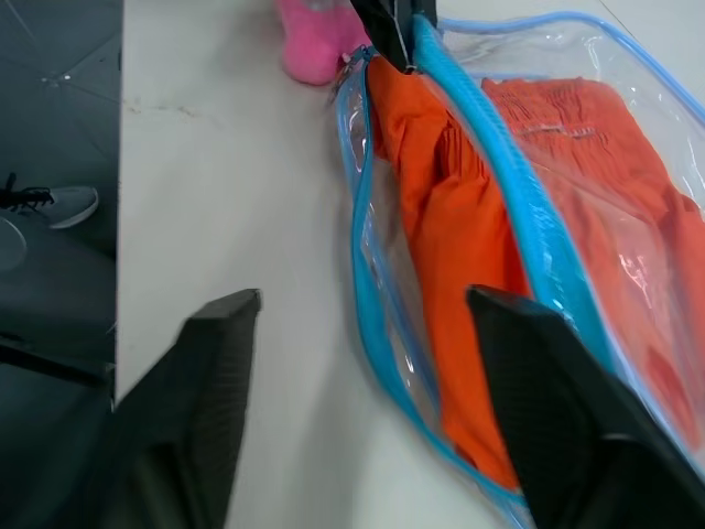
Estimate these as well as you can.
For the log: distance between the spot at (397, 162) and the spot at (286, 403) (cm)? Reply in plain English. The distance separating the spot at (397, 162) and the spot at (286, 403) is roughly 11.6cm.
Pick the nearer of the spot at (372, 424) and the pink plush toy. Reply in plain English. For the spot at (372, 424) versus the pink plush toy, closer to the camera is the spot at (372, 424).
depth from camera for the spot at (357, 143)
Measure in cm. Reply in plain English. The spot at (357, 143) appears at a camera distance of 22.9cm.
